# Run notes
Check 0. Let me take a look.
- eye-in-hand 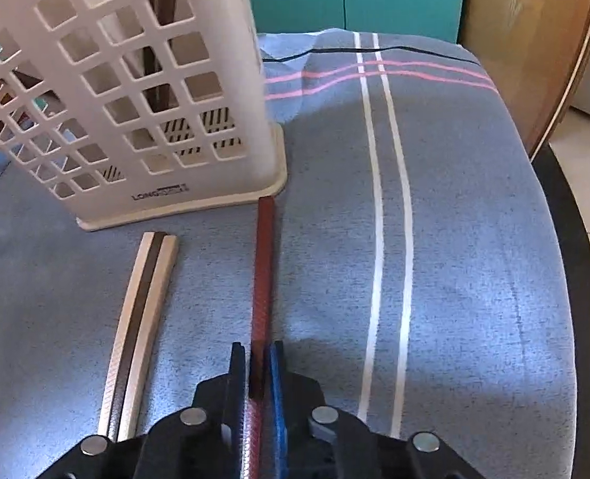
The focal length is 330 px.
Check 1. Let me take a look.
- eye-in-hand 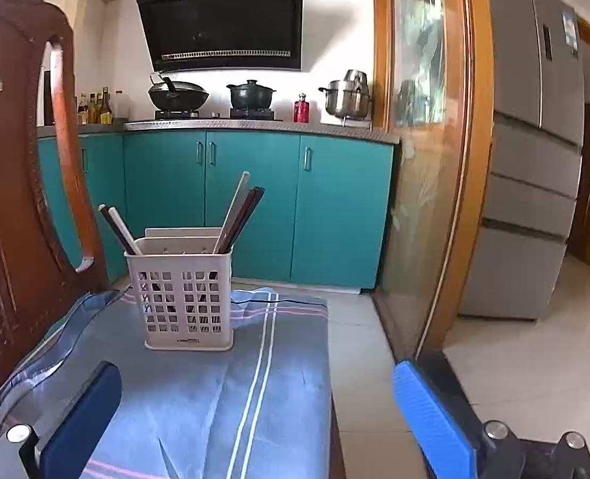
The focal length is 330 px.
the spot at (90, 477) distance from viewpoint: 210mm
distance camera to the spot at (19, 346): 282mm
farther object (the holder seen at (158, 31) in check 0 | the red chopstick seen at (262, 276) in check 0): the red chopstick
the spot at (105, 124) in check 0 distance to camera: 115mm
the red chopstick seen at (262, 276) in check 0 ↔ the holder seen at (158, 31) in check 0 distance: 104mm
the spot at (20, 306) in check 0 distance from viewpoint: 137mm
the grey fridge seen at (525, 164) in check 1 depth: 1246mm
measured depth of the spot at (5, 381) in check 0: 113mm
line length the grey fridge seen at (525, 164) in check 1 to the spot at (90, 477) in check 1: 1776mm
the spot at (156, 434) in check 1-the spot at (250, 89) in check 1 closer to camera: the spot at (156, 434) in check 1
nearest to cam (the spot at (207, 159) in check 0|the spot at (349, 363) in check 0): the spot at (349, 363) in check 0
